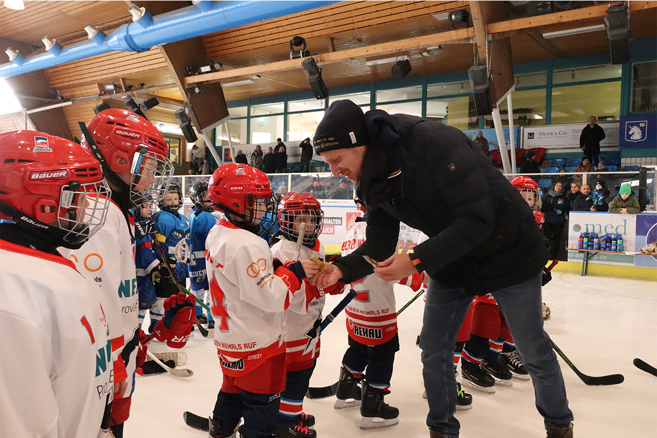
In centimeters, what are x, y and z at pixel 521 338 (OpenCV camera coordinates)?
(76, 47, 173)

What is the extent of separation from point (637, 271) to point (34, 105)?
1571 cm

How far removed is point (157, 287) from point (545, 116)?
11371 millimetres

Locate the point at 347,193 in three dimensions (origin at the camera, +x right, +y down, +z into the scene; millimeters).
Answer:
(381, -513, 8852)

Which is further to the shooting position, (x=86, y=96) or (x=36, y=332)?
(x=86, y=96)

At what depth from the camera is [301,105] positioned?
1522 centimetres

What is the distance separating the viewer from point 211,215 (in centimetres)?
438

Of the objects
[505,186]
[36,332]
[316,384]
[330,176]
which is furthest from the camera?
[330,176]

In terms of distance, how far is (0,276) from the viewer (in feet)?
2.50

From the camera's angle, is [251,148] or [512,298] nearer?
[512,298]

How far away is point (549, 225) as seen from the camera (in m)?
8.02

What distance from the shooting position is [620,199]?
7098 mm

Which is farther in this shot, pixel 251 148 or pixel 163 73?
pixel 251 148

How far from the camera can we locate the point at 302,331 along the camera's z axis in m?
2.32

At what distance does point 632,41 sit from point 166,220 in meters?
11.5

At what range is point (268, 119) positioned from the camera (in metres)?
16.2

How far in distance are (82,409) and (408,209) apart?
4.01 ft

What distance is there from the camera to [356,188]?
1708 mm

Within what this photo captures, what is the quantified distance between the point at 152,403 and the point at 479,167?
233cm

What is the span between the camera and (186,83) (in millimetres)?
10344

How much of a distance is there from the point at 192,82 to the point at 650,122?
1054 cm

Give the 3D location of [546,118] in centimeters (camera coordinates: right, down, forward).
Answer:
(574, -264, 1155)

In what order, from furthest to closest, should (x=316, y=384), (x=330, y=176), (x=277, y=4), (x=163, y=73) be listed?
(x=163, y=73) → (x=330, y=176) → (x=277, y=4) → (x=316, y=384)
